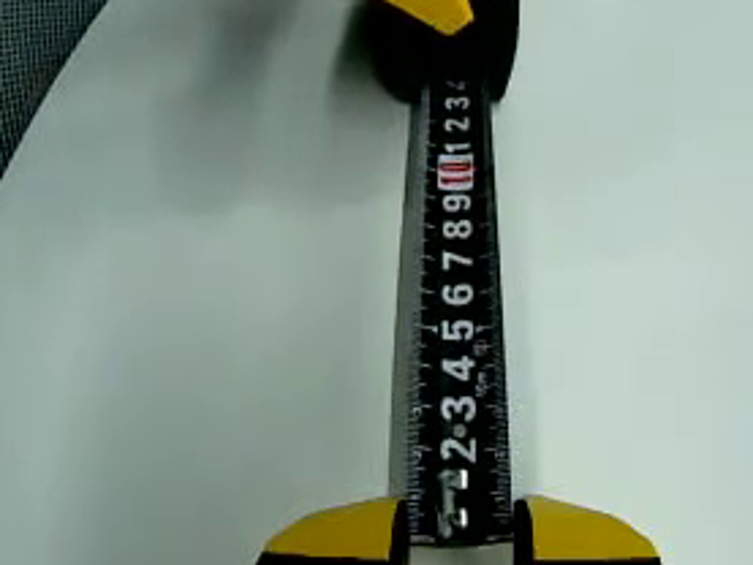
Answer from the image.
What's the actual width across the tape measure at pixel (x=452, y=340)? Reply in plain English.
Close to 24 millimetres.

